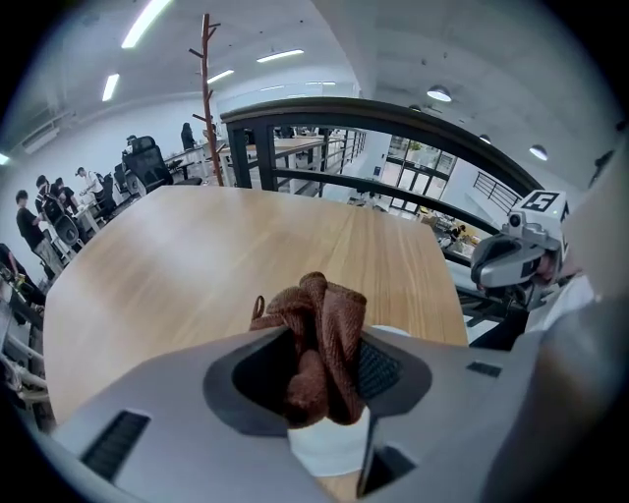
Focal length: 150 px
[request] Find the bunched brown terry cloth. Give the pixel, then the depth in centimeters.
[reply] 320,324, 9.9 centimeters
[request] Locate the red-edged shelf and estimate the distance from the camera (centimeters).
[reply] I don't see any red-edged shelf in this image.
[request] does the point at 441,205 exceed 20 centimeters in distance from the camera
True or false?
[reply] true
